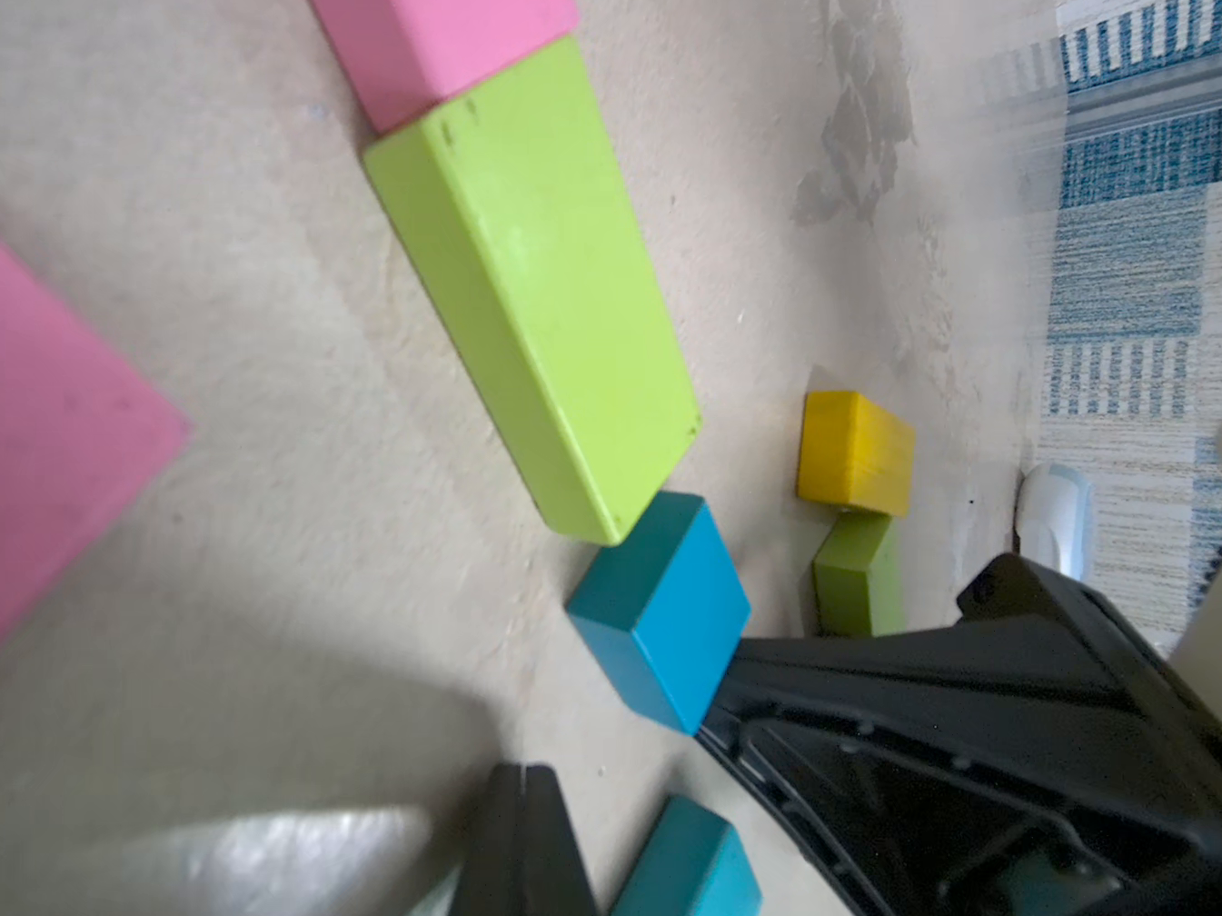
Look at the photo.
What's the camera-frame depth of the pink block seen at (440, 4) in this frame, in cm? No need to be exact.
Estimated at 6 cm.
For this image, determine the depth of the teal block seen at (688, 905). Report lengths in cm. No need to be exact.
11 cm, roughly.
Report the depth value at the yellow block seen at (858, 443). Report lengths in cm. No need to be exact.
The depth is 16 cm.
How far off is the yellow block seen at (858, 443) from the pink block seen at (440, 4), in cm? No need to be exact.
About 14 cm apart.
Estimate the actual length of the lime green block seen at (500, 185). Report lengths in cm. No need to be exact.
Best guess, 6 cm.
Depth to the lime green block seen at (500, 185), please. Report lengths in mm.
The depth is 70 mm.
